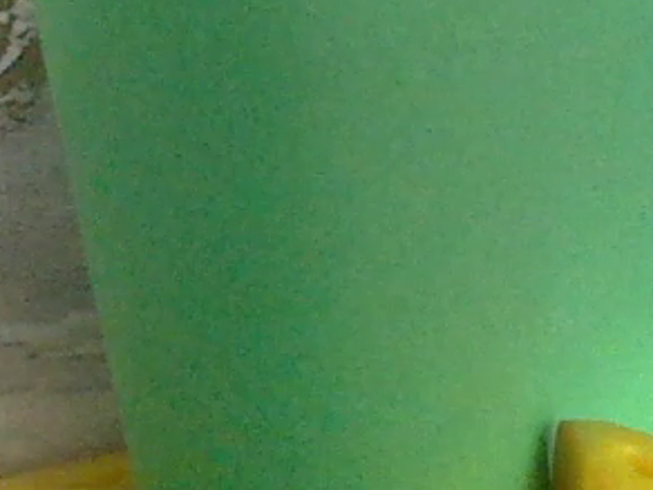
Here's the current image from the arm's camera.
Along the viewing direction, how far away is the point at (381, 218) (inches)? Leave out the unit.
2.8
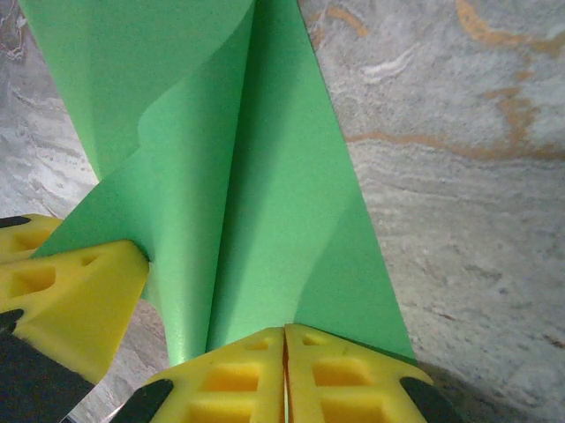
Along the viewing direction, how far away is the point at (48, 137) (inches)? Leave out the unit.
5.7
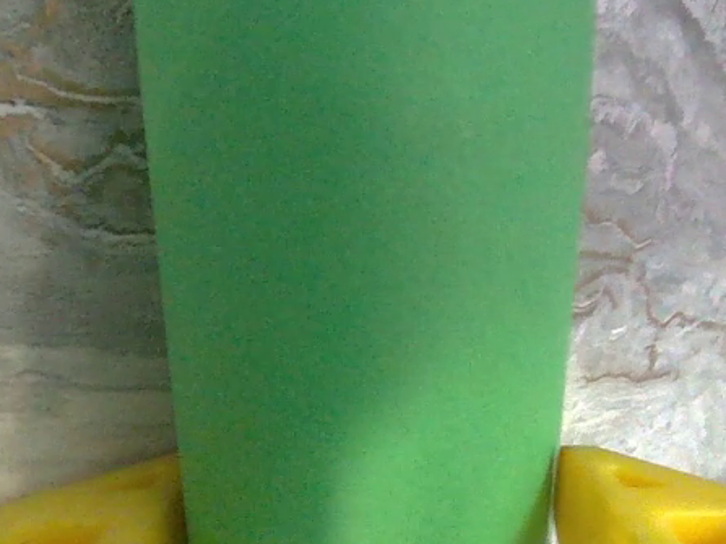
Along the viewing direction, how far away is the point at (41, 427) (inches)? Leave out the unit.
3.1
